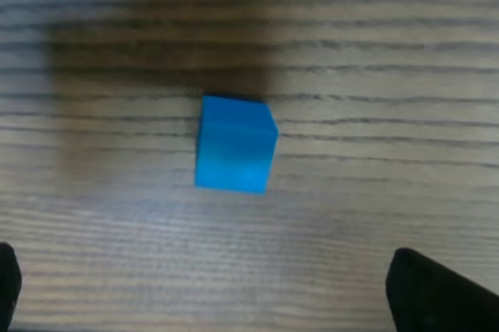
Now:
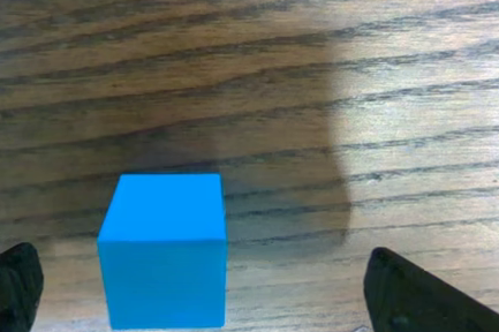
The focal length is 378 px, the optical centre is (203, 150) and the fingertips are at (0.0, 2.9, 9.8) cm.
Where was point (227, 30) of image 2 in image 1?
[290, 11]
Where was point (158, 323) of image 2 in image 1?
[227, 183]
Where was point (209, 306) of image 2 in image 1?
[257, 177]
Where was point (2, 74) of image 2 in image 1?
[147, 16]
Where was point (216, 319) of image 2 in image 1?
[260, 187]
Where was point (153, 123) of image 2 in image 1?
[232, 64]
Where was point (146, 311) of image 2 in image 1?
[222, 174]
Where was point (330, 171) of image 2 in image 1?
[337, 113]
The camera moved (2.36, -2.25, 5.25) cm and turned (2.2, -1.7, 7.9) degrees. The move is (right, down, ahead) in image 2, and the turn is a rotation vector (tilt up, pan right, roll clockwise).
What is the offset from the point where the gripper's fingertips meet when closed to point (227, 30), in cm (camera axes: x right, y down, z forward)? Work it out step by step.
In image 1: (290, 11)
Lens distortion: small
Corrected for the turn = (290, 11) rotated by (-2.2, 1.7, -7.9) degrees = (282, 15)
Parallax in x = 282 − 227 = 55 px
Pixels from centre = 282 − 203 = 79 px
Depth = (focal length × move right − pixels from centre × move ahead) / parallax = (378 × 2.36 − 79 × 5.25) / 55 = (892.08 − 414.75) / 55 = 477.33 / 55 = 8.7 cm
Right of the camera = (x − centre x) × depth / focal length = (227 − 203) × 8.7 / 378 = 0.6 cm
Down from the camera = (y − centre y) × depth / focal length = (30 − 150) × 8.7 / 378 = -2.8 cm
Offset = (right, down, depth) − fingertips = (0.6, -2.8, 8.7) − (0.0, 2.9, 9.8) = (0.6, -5.7, -1.1) cm
Between the fingers? no
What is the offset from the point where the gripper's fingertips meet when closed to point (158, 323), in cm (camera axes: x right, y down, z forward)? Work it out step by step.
In image 1: (227, 183)
Lens distortion: small
Corrected for the turn = (227, 183) rotated by (-2.2, 1.7, -7.9) degrees = (244, 193)
Parallax in y = 193 − 323 = -130 px
Pixels from centre = 193 − 150 = 43 px
Depth = (focal length × move down − pixels from centre × move ahead) / parallax = (378 × (-2.25) − 43 × 5.25) / (-130) = (-850.5 − 225.75) / (-130) = -1076.25 / (-130) = 8.3 cm
Right of the camera = (x − centre x) × depth / focal length = (158 − 203) × 8.3 / 378 = -1.0 cm
Down from the camera = (y − centre y) × depth / focal length = (323 − 150) × 8.3 / 378 = 3.8 cm
Offset = (right, down, depth) − fingertips = (-1.0, 3.8, 8.3) − (0.0, 2.9, 9.8) = (-1.0, 0.9, -1.5) cm
Between the fingers? yes
